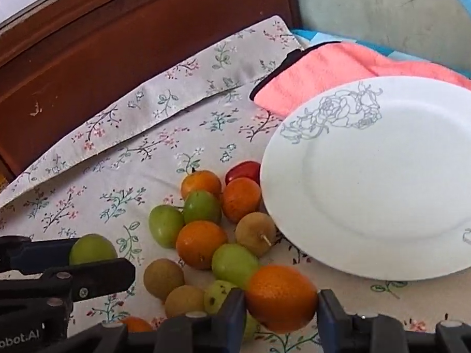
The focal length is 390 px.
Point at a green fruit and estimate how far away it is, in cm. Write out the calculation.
Location: (165, 217)
Edge pixels: (156, 241), (172, 206)
Size in pixels = √((172 - 156)² + (241 - 206)²) = 38 px
Actual size ≈ 2.8 cm
Depth = focal length × actual size / size in pixels = 390 × 2.8 / 38 = 28.7 cm
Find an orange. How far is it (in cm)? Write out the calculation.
Location: (280, 294)
Edge pixels: (253, 275), (310, 321)
Size in pixels = √((310 - 253)² + (321 - 275)²) = 73 px
Actual size ≈ 2.7 cm
Depth = focal length × actual size / size in pixels = 390 × 2.7 / 73 = 14.4 cm
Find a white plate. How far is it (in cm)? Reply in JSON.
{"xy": [389, 178], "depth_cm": 27.2}
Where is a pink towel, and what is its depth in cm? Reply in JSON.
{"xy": [320, 68], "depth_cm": 36.4}
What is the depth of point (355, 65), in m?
0.35
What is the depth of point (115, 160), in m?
0.38
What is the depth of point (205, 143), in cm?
35.7
